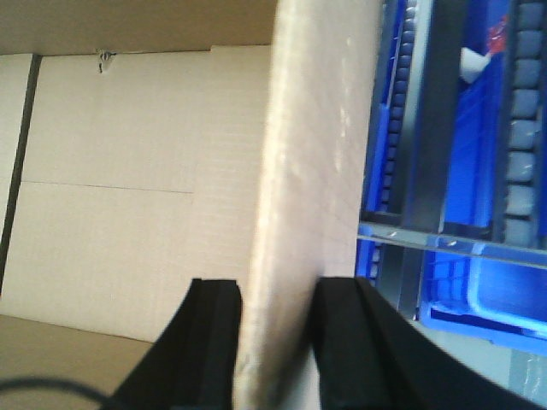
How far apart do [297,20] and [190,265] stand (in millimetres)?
278

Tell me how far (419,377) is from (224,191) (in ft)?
0.903

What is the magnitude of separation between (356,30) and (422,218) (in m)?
0.307

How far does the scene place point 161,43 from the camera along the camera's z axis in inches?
14.40

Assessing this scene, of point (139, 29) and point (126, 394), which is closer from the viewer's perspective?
point (126, 394)

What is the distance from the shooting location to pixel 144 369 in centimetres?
7.6

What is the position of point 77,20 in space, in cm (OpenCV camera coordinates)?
(-15.5, -13.4, 33.7)

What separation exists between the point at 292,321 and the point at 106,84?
0.358 metres

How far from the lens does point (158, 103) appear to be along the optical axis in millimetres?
375

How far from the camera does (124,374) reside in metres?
0.294

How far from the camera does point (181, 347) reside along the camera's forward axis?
0.274ft

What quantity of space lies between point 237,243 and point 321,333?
23.6cm

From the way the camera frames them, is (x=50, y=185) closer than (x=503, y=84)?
Yes

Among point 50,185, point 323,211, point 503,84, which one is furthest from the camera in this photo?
point 503,84

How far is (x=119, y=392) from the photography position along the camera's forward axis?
0.068 m

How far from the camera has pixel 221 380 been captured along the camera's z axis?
0.233 feet

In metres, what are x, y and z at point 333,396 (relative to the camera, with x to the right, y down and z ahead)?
(0.010, 0.033, 0.069)

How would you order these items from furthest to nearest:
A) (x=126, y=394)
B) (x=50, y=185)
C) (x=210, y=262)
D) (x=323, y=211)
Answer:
(x=50, y=185) > (x=210, y=262) > (x=323, y=211) > (x=126, y=394)

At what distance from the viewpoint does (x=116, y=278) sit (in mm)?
365

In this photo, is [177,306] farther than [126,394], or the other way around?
[177,306]

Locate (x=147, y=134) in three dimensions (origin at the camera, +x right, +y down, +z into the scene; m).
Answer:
(-0.111, -0.050, 0.374)

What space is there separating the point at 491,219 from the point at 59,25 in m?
0.427

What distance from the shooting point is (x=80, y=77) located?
0.399 m
